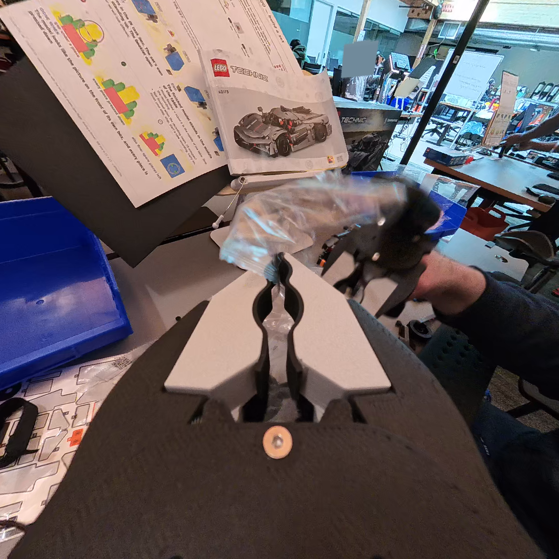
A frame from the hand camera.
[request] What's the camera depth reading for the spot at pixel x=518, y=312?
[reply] approximately 31.2 centimetres
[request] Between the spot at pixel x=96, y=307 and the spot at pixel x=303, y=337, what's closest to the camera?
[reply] the spot at pixel x=303, y=337
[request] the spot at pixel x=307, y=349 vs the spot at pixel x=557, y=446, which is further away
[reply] the spot at pixel x=557, y=446
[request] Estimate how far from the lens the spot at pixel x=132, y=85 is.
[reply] approximately 34.6 centimetres
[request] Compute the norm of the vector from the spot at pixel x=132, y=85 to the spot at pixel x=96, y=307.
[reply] approximately 34.3 centimetres
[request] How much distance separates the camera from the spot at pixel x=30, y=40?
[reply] approximately 30.8 centimetres
